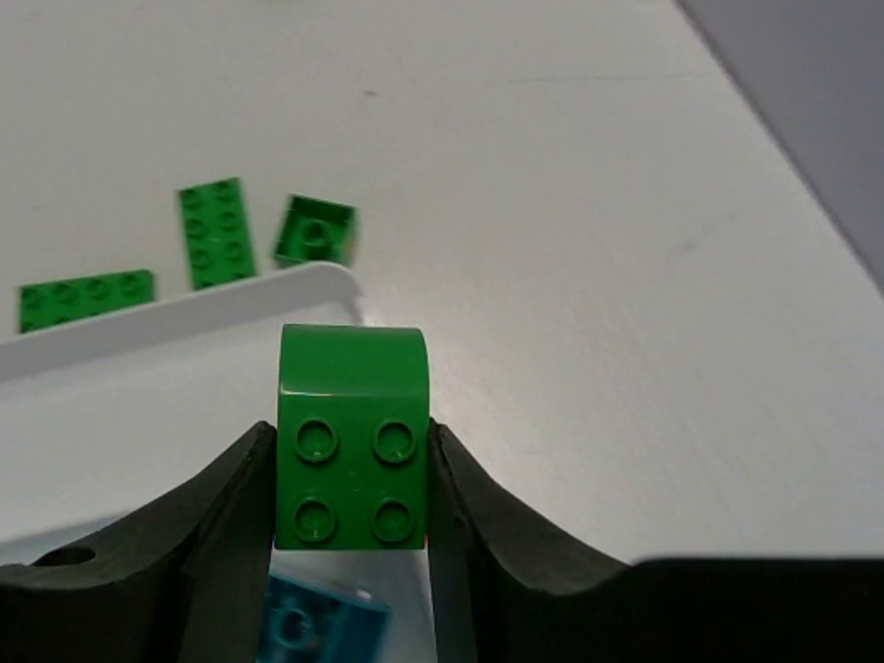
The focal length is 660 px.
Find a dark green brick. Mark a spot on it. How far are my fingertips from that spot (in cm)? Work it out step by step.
Where the fingertips would meet: at (353, 440), depth ≈ 14.9 cm
Dark green brick: at (353, 438), depth ≈ 13.4 cm
Ahead = object depth − fingertip depth = 13.4 − 14.9 = -1.5 cm
Right of the fingertips ≈ 0.1 cm
Down from the fingertips ≈ -0.2 cm
Total distance = √(ahead² + right² + down²) = √((-1.5)² + 0.1² + (-0.2)²) = 1.5 cm
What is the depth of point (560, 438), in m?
0.29
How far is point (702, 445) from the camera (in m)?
0.28
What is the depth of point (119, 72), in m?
0.34
